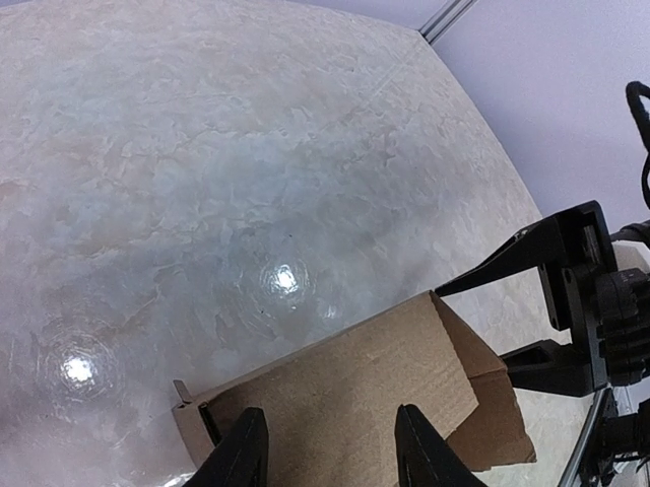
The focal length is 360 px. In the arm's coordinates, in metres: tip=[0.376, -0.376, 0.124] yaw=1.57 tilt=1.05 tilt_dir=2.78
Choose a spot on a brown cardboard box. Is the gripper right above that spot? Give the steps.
Brown cardboard box: at (330, 398)
Going straight down, the gripper lands at: (307, 421)
Error right in the image ~ 0.008 m
Error up in the image ~ 0.008 m
Image right, in the arm's axes = (cos(yaw), sin(yaw)) = (cos(1.57), sin(1.57)) = (0.001, 1.000)
Image up, in the arm's axes = (-sin(yaw), cos(yaw)) = (-1.000, 0.001)
Move = error right * image right + error up * image up = 0.008 * (0.001, 1.000) + 0.008 * (-1.000, 0.001) = (-0.008, 0.008) m
New position = tip + move = (0.376, -0.376) + (-0.008, 0.008) = (0.368, -0.368) m
Length of the move = sqrt((-0.008)**2 + 0.008**2) = 0.011 m
Lined up (within 0.02 m)? 0.011 < 0.02, so yes
